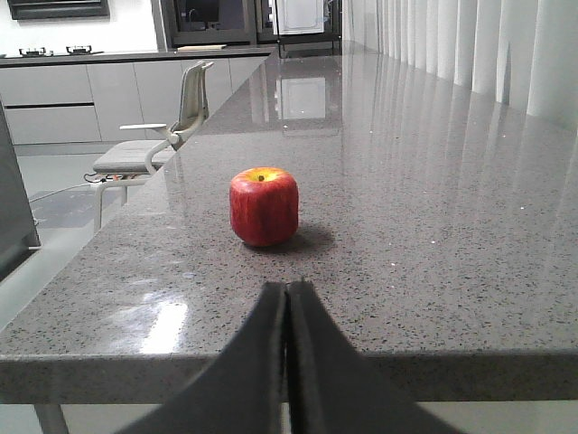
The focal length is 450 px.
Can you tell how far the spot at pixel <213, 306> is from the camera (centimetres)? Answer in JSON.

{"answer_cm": 32.9}

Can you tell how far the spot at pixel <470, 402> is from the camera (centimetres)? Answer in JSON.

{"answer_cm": 28.3}

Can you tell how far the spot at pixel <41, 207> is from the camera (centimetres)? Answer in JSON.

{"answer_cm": 295.4}

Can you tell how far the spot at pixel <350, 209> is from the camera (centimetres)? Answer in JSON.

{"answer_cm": 48.6}

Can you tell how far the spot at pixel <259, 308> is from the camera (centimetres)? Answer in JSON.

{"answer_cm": 10.3}

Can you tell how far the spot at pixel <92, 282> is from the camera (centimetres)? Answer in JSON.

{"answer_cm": 37.1}

